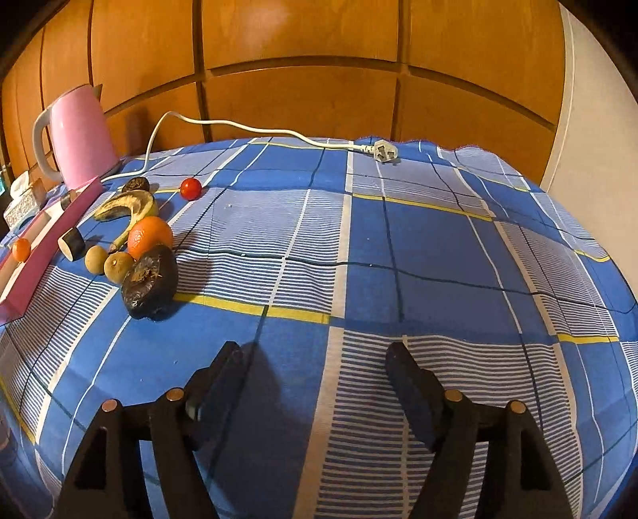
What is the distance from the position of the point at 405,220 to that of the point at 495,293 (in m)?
0.10

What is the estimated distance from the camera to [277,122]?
399 mm

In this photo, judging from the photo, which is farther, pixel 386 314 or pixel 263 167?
pixel 263 167

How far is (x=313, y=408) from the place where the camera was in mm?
98

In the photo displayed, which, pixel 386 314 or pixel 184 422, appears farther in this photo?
pixel 386 314

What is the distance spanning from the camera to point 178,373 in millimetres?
106

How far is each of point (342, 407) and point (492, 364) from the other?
9.1 centimetres

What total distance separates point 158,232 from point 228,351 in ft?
0.37

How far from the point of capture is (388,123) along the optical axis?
1.220 feet

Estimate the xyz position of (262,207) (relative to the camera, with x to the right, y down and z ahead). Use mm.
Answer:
(-49, -67, 220)

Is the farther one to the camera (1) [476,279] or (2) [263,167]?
(2) [263,167]

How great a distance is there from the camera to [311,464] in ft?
0.26

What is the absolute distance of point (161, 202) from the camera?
244 mm

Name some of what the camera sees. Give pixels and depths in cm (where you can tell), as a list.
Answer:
- pink kettle (82, 135)
- dark wrinkled fruit (149, 281): 12.0 cm
- banana (127, 205): 20.7 cm
- cherry tomato (190, 187): 23.1 cm

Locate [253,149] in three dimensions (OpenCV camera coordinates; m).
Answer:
(-0.096, -0.204, 0.340)

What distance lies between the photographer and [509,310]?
13.6 centimetres

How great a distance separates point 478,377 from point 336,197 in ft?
0.64

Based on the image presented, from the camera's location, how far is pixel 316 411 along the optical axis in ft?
0.32
